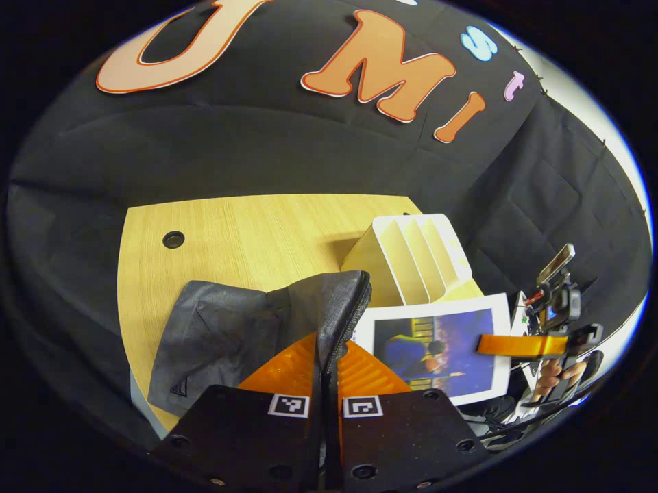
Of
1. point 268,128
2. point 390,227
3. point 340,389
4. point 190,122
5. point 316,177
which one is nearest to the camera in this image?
point 340,389

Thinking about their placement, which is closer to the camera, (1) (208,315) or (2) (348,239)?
(1) (208,315)

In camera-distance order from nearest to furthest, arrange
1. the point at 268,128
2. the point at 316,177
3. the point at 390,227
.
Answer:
1. the point at 268,128
2. the point at 390,227
3. the point at 316,177

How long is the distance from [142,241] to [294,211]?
0.46m

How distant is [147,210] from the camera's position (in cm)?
44.9

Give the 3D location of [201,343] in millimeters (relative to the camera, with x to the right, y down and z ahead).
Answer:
(-229, 198, 310)

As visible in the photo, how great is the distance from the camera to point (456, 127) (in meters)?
0.61

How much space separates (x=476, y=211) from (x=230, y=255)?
1348mm

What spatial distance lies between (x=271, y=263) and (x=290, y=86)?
463 millimetres

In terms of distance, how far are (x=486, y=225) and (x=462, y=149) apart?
58.9 cm

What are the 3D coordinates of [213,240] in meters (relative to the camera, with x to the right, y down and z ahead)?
(-0.287, -0.018, 0.494)

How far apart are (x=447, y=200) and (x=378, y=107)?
1.03 metres

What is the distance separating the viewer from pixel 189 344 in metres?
0.30

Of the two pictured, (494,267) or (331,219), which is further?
(494,267)

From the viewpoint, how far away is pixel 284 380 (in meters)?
0.08

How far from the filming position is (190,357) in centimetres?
28.1

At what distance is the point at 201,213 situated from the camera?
52.3 centimetres

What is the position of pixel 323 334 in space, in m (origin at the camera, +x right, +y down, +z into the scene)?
(-0.003, 0.060, 0.123)

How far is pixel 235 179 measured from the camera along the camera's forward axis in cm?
53.1

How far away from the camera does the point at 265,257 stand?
52.5 centimetres

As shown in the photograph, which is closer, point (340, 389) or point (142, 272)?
point (340, 389)

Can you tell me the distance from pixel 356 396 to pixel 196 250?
514mm

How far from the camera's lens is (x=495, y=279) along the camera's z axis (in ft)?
3.48
